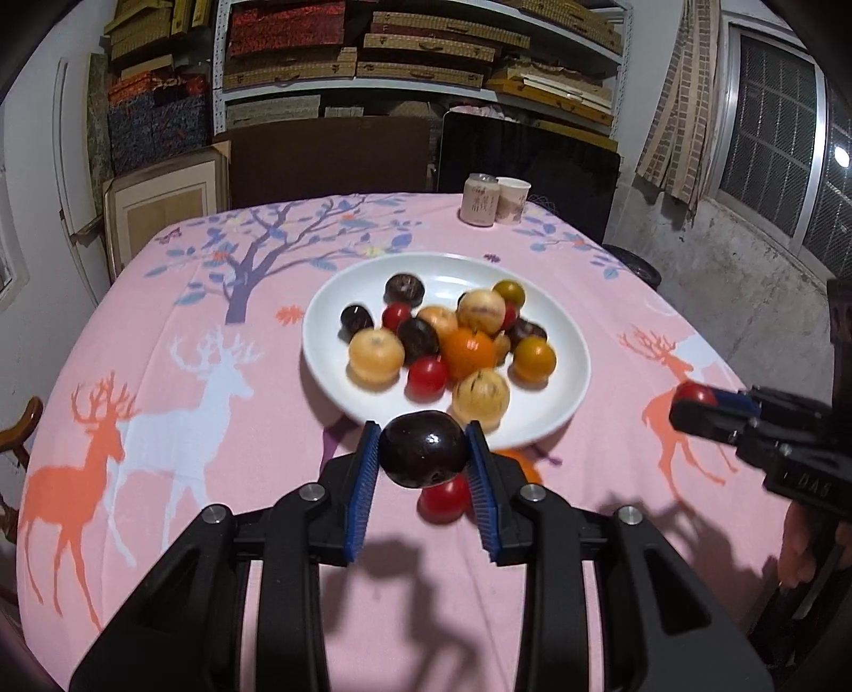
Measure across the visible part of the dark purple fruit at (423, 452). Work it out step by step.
Physical span ~ 2.7 cm
Edge pixels: (414, 412), (431, 485)
Span in pixels = sqrt((431 - 414)**2 + (485 - 412)**2) = 75 px
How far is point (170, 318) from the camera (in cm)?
29.1
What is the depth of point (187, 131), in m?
0.880
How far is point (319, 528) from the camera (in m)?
0.068
